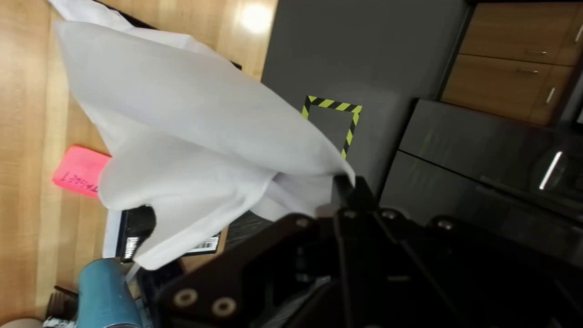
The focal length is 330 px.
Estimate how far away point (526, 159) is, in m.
1.704
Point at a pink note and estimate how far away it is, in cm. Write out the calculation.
Pixel: (75, 176)
Edges: (73, 191), (87, 148)
Apparent span = sqrt((87 - 73)**2 + (191 - 148)**2) = 45 px
Real span ~ 7.1 cm
Distance from the camera = focal length * real span / apparent span = 330 * 7.1 / 45 = 52.1 cm
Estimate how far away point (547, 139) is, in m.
1.648
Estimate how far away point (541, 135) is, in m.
1.668
